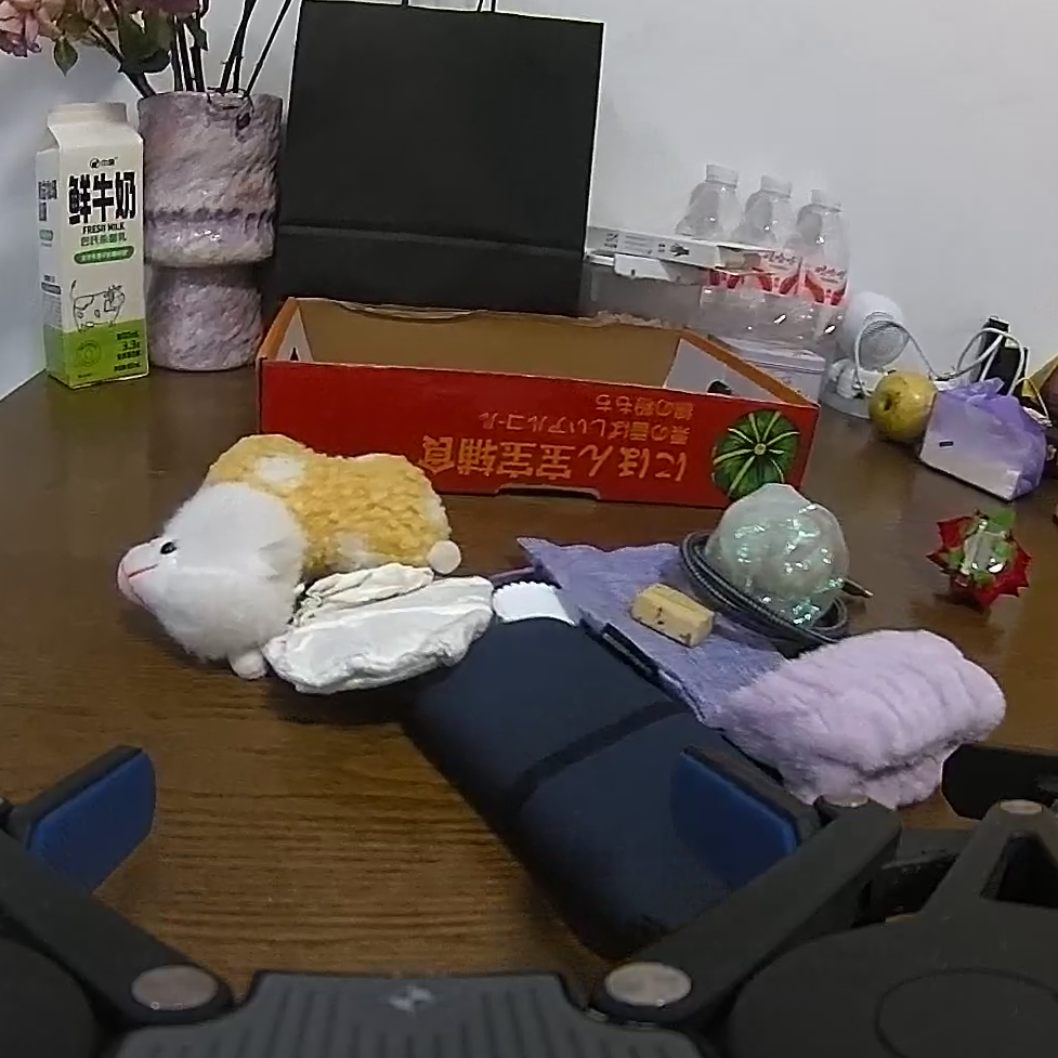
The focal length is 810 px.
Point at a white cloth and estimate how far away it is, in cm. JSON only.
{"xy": [378, 626], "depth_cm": 25.8}
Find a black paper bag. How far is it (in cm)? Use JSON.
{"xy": [439, 132], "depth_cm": 59.0}
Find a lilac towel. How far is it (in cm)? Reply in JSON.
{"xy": [865, 714], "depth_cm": 21.2}
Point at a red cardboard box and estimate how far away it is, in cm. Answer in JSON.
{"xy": [619, 410], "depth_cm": 42.6}
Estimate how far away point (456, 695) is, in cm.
24.1
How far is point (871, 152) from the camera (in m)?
0.69
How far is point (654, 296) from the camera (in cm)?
65.6
